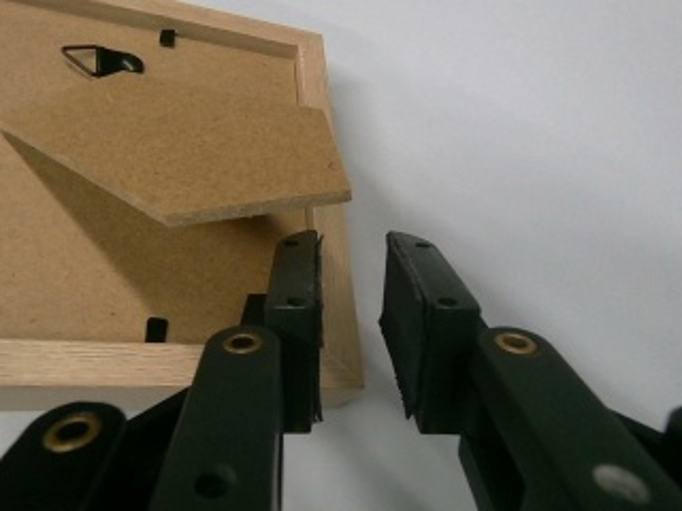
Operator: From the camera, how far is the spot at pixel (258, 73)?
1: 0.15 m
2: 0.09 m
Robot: 1
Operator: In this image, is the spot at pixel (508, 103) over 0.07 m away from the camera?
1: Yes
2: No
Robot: 1
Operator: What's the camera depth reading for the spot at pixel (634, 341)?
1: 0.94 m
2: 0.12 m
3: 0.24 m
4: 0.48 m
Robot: 2
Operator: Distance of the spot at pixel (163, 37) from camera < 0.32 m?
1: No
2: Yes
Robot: 2
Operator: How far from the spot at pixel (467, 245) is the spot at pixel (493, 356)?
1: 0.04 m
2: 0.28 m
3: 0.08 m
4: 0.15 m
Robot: 3
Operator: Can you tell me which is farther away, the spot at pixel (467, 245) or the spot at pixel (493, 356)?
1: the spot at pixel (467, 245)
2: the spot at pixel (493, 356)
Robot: 1
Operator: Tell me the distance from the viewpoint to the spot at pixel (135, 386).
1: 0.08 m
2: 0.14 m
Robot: 1
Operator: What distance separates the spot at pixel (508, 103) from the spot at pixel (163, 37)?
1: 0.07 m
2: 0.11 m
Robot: 2
